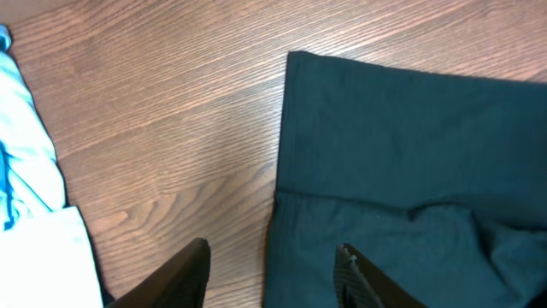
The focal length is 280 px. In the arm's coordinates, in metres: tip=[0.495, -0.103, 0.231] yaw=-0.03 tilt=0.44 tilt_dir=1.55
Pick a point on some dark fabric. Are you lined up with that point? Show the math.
Dark fabric: at (413, 170)
Going straight down, the gripper lands at: (275, 180)
Gap right in the picture: about 0.165 m
Gap up in the picture: about 0.013 m
Picture right, in the arm's axes = (cos(yaw), sin(yaw)) = (cos(-0.03), sin(-0.03)) = (1.000, -0.030)
Picture up, in the arm's axes = (-sin(yaw), cos(yaw)) = (0.030, 1.000)
Move = gap right * picture right + gap up * picture up = 0.165 * (1.000, -0.030) + 0.013 * (0.030, 1.000) = (0.165, 0.008) m
New position = tip + move = (0.495, -0.103) + (0.165, 0.008) = (0.660, -0.095) m
Distance to move = sqrt(0.165^2 + 0.008^2) = 0.165 m
Lined up (within 0.02 m)? 0.165 >= 0.02, so no
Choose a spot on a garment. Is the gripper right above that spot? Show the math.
Garment: at (48, 274)
Going straight down, the gripper lands at: (275, 180)
Gap right in the picture: about -0.256 m
Gap up in the picture: about -0.106 m
Picture right, in the arm's axes = (cos(yaw), sin(yaw)) = (cos(-0.03), sin(-0.03)) = (1.000, -0.030)
Picture up, in the arm's axes = (-sin(yaw), cos(yaw)) = (0.030, 1.000)
Move = gap right * picture right + gap up * picture up = -0.256 * (1.000, -0.030) + (-0.106) * (0.030, 1.000) = (-0.259, -0.098) m
New position = tip + move = (0.495, -0.103) + (-0.259, -0.098) = (0.236, -0.201) m
Distance to move = sqrt((-0.259)^2 + (-0.098)^2) = 0.277 m
Lined up (within 0.02 m)? 0.277 >= 0.02, so no
